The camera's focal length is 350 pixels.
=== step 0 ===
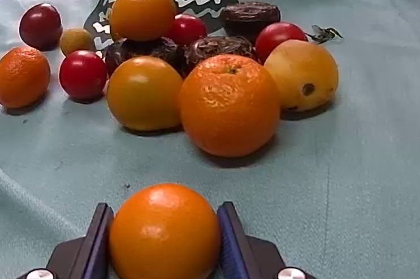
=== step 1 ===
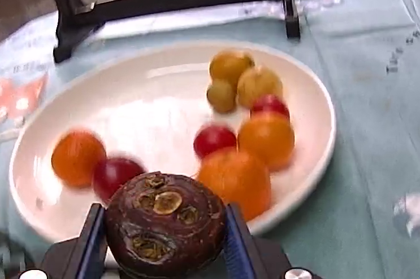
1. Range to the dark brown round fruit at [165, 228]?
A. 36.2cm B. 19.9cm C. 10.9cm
C. 10.9cm
